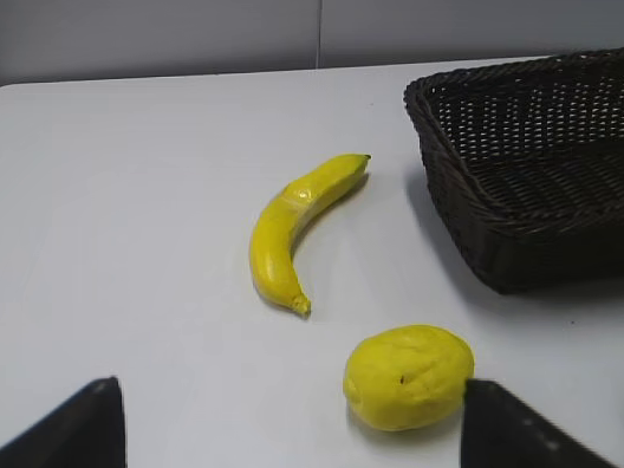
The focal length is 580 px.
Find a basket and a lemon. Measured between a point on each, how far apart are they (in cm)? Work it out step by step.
Basket: at (539, 176), depth ≈ 54.9 cm
Lemon: at (409, 378), depth ≈ 35.5 cm
Gap across the image ≈ 22.4 cm
Depth gap = 54.9 − 35.5 = 19.4 cm
Straight-line distance = √(gap across the image² + depth gap²) = √(22.4² + 19.4²) = 29.6 cm
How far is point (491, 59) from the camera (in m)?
0.755
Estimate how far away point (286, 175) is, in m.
0.579
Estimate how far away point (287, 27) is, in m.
0.731
